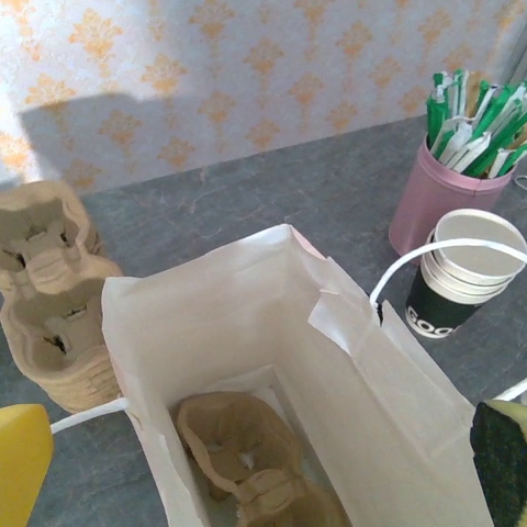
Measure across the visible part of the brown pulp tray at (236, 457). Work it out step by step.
Physical size ≈ 9.2 cm
Opposite edges: (213, 496), (299, 441)
Size in pixels = sqrt((299 - 213)^2 + (496 - 441)^2) = 102 px
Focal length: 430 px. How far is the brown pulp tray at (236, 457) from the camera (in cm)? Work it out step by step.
Distance from the camera = focal length * physical size / size in pixels = 430 * 9.2 / 102 = 38.8 cm
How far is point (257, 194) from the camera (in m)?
0.658
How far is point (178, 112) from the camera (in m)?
0.613
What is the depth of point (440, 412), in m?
0.207
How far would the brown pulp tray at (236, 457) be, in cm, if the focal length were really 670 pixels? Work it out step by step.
Distance from the camera = focal length * physical size / size in pixels = 670 * 9.2 / 102 = 60.4 cm
